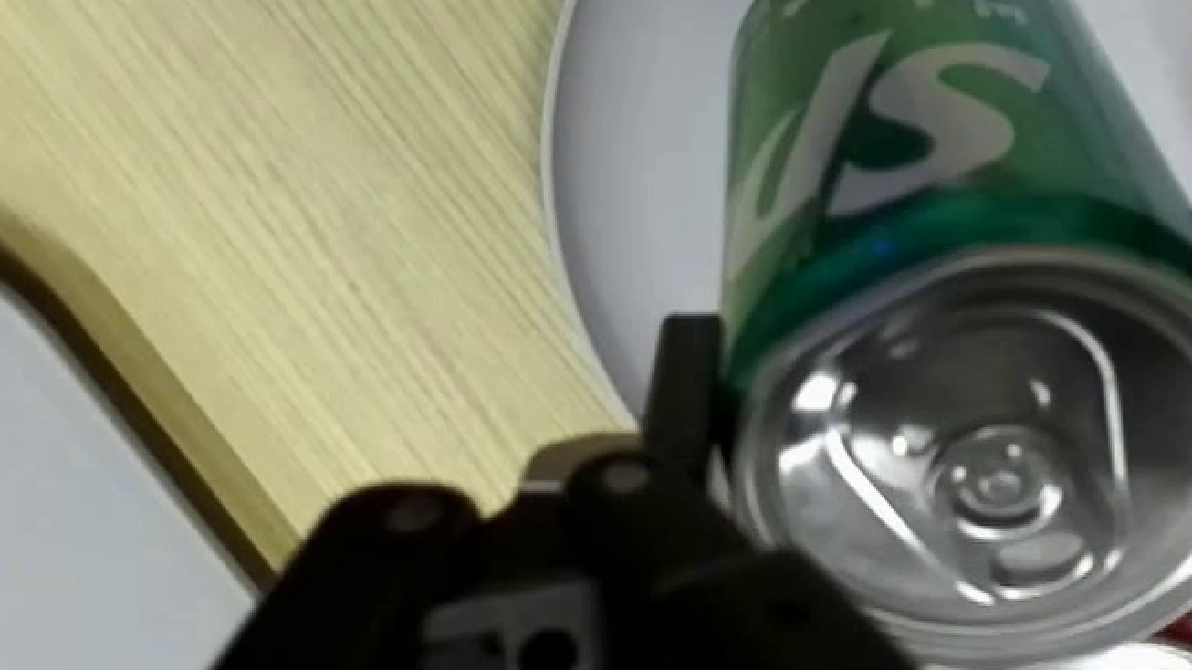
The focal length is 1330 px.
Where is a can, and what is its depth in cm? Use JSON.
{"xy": [1006, 448], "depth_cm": 13.8}
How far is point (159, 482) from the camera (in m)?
0.363
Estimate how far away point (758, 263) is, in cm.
15.1
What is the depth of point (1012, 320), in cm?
13.4
